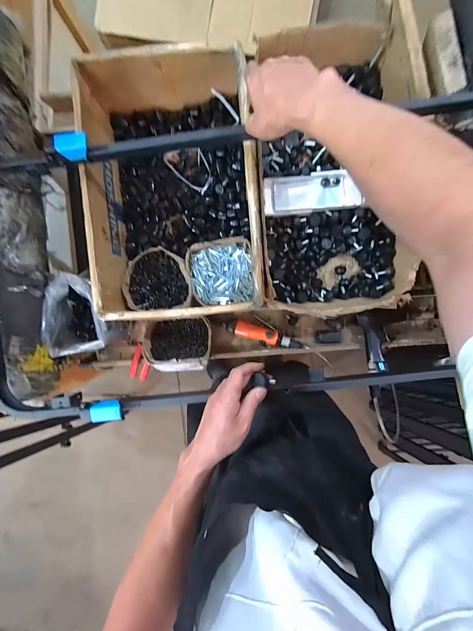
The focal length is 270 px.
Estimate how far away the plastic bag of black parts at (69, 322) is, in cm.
63.4
